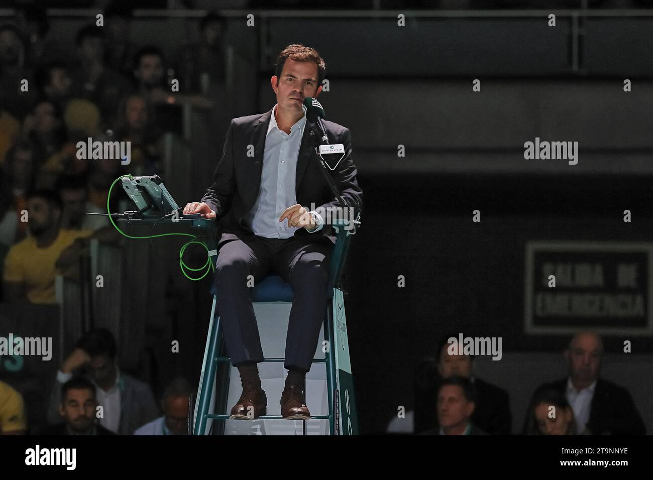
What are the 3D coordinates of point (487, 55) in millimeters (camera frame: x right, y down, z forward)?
(783, -896, 10883)

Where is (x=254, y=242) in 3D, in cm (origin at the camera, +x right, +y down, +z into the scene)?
(-26, 1, 798)

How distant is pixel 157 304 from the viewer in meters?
10.6

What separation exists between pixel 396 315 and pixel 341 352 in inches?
109

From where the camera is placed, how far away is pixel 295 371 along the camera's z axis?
740cm

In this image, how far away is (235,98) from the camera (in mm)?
11031

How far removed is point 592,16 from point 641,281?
4.70 ft

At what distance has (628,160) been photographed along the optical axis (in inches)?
415

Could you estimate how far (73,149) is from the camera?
11141mm

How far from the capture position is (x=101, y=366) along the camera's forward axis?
10023 mm

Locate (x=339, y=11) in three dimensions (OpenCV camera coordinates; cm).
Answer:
(6, -114, 1116)

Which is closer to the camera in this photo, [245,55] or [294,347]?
[294,347]

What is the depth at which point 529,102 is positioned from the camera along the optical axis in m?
10.6

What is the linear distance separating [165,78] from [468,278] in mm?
1938

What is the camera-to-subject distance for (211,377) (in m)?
7.61

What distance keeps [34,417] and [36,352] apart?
293 mm

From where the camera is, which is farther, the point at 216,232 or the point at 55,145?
the point at 55,145

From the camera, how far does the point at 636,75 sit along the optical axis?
1063cm

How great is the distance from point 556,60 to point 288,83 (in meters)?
3.19

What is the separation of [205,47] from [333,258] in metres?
3.81
